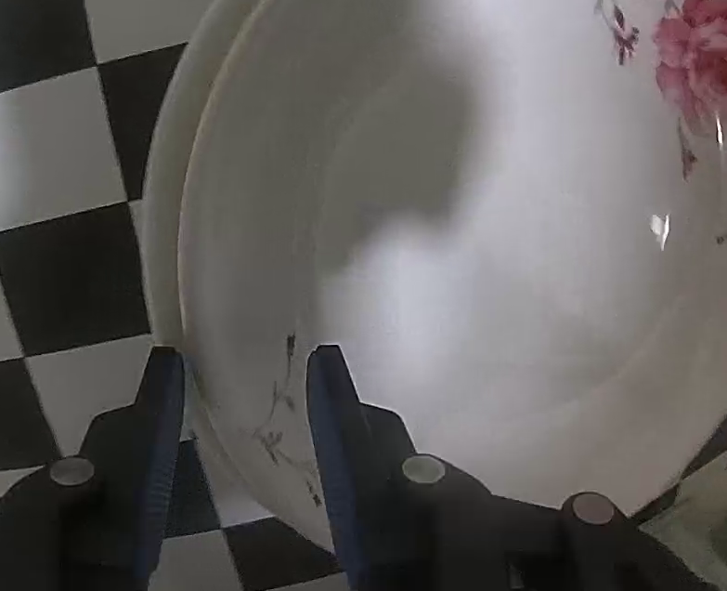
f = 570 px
Q: distance between the point at (518, 386) and the point at (115, 236)?
(A) 0.163 metres (B) 0.088 metres
Answer: (A) 0.163 metres
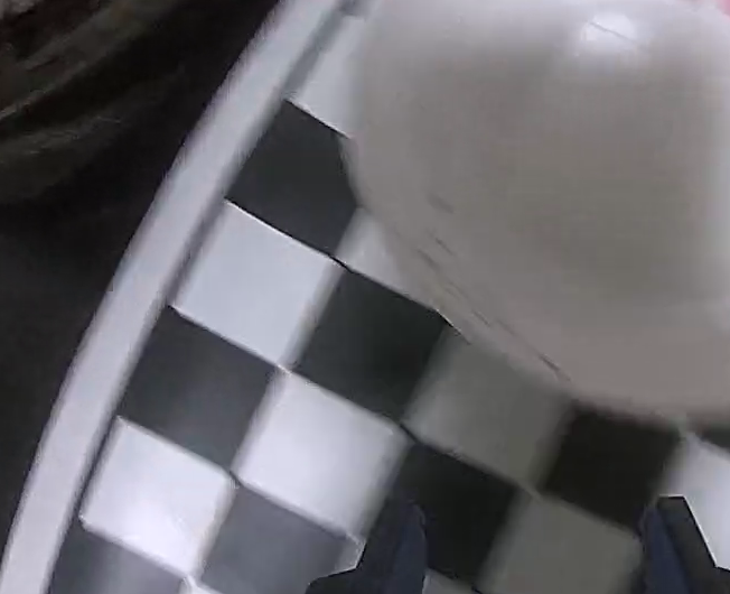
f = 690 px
Q: distance between the point at (127, 400) and the point at (134, 424), in m?
Answer: 0.008 metres
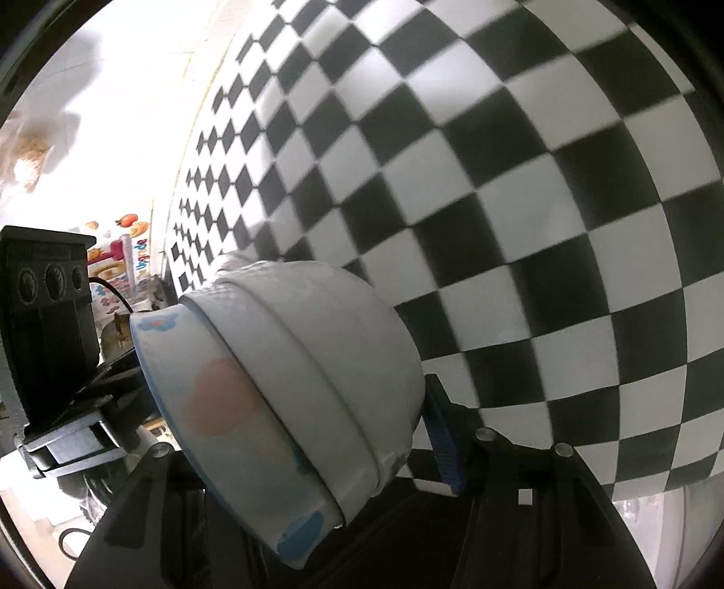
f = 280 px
Q: distance between the point at (354, 197) and the point at (491, 333)?
(A) 0.115 metres (B) 0.227 metres
Answer: (A) 0.115 metres
